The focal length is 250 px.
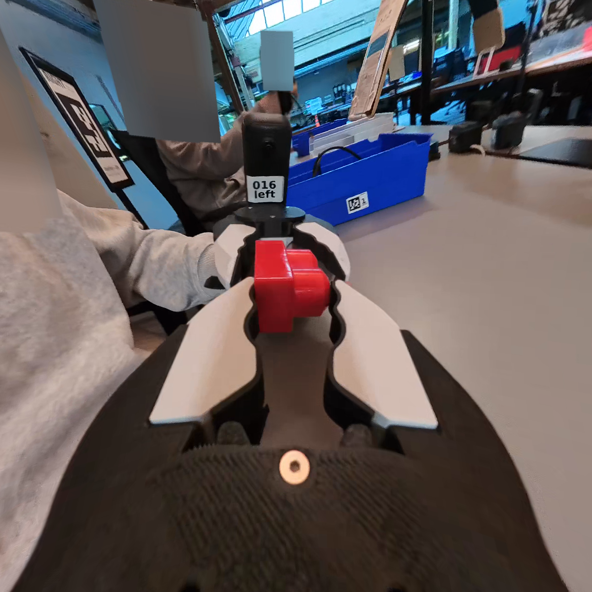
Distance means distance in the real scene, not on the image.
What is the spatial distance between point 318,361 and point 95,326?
0.251 metres

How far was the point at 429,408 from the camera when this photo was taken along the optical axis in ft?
0.219

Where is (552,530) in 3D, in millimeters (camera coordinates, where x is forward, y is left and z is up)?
(121, -125, -114)

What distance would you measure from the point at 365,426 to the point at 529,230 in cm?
38.2

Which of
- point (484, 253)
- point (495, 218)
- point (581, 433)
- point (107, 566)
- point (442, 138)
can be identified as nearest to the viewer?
point (107, 566)

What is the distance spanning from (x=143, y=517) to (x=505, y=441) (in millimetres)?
197

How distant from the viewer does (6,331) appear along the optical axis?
0.208 meters

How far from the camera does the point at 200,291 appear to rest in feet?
1.165

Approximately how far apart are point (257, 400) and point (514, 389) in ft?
0.643

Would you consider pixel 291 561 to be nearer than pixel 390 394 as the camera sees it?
Yes

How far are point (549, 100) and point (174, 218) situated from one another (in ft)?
16.639

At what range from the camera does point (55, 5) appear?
3.144 meters

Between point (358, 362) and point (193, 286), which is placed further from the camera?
point (193, 286)

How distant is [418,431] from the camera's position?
0.202 ft

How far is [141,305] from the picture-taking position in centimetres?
41.5

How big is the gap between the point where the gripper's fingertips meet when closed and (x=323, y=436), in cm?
12.3

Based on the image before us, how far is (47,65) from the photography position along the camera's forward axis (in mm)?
634

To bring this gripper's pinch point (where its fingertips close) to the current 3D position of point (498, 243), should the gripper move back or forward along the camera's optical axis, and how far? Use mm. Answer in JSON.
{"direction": "forward", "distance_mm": 160}

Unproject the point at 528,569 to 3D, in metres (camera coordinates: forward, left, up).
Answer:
(0.042, -0.039, -0.046)

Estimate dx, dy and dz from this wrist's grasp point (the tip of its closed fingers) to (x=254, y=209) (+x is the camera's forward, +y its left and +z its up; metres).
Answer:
(0.117, 0.043, 0.084)

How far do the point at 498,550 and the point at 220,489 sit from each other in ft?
0.159

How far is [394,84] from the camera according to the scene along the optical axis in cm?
334.2

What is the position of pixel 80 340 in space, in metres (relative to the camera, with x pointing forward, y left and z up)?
(0.258, 0.223, -0.046)

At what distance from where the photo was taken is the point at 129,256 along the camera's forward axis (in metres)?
0.379

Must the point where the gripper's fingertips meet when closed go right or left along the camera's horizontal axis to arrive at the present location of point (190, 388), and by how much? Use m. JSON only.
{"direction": "left", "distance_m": 0.029}

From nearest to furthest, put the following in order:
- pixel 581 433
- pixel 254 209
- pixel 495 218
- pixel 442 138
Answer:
pixel 581 433, pixel 254 209, pixel 495 218, pixel 442 138

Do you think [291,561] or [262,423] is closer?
[291,561]
